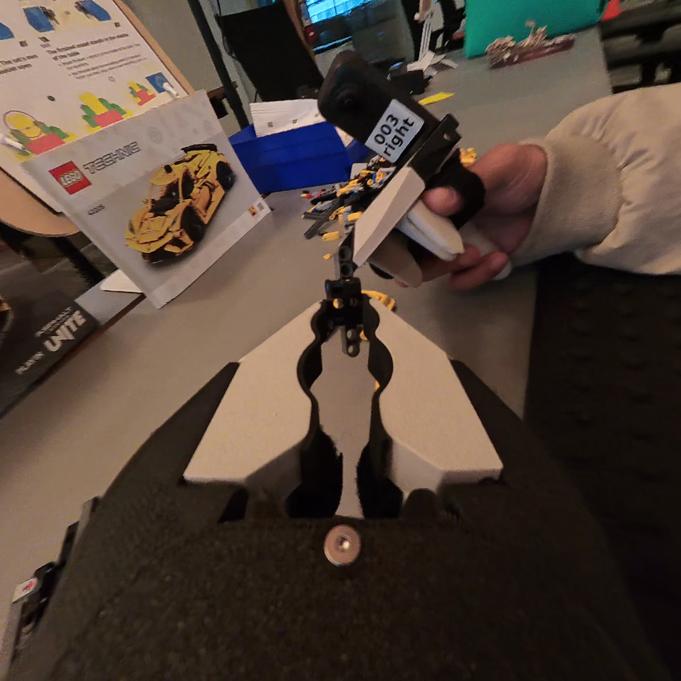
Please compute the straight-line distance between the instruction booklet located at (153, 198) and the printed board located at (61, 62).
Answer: My estimate is 18.9 centimeters.
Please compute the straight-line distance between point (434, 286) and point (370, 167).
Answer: My estimate is 26.6 centimeters.
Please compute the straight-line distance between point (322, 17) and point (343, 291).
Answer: My estimate is 690.6 centimeters.
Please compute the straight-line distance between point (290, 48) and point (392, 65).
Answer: My estimate is 45.8 centimeters.
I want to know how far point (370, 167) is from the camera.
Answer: Roughly 45.5 centimeters.
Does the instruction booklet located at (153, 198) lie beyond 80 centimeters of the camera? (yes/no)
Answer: no
